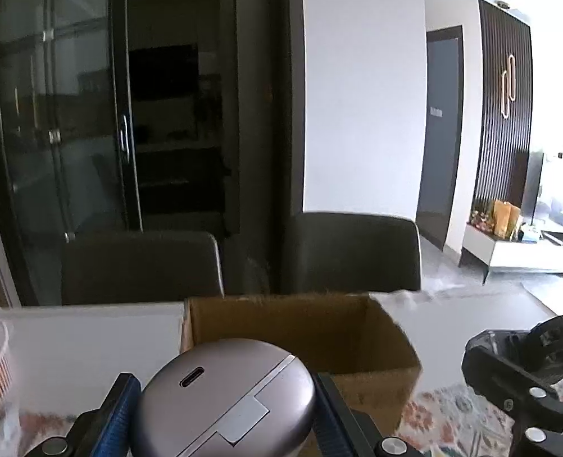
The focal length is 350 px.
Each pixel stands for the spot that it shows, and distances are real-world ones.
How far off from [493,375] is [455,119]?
138.76 inches

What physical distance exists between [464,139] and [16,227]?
328.3 centimetres

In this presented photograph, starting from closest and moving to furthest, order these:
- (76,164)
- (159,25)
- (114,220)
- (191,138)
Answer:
(76,164), (114,220), (159,25), (191,138)

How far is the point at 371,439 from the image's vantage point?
75 mm

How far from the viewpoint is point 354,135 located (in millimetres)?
1475

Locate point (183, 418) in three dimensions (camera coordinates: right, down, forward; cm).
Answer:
(-2.6, 5.2, 8.1)

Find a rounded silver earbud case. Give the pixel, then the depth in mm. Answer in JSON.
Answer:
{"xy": [223, 419], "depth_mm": 82}

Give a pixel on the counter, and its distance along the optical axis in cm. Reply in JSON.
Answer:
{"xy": [92, 343], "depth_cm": 51.4}

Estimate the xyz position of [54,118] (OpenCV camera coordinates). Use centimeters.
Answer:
(-98.9, -55.6, 127.9)

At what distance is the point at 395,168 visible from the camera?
1567 mm

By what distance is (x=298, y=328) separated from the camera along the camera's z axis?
1.388 ft

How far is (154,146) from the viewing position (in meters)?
2.77

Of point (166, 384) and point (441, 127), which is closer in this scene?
point (166, 384)

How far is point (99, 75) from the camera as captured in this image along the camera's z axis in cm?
126.6

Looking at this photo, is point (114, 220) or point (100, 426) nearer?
point (100, 426)

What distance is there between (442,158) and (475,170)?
82.8 cm

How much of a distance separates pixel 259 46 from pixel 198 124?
1.43 m

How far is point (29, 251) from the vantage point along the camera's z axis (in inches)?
56.89

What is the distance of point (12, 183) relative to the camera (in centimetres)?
131.2
